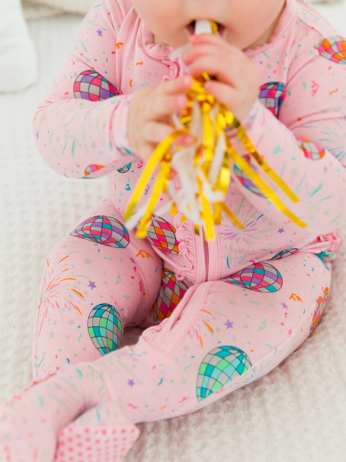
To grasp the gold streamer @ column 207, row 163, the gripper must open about 107mm.
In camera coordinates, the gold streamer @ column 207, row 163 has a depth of 563mm.
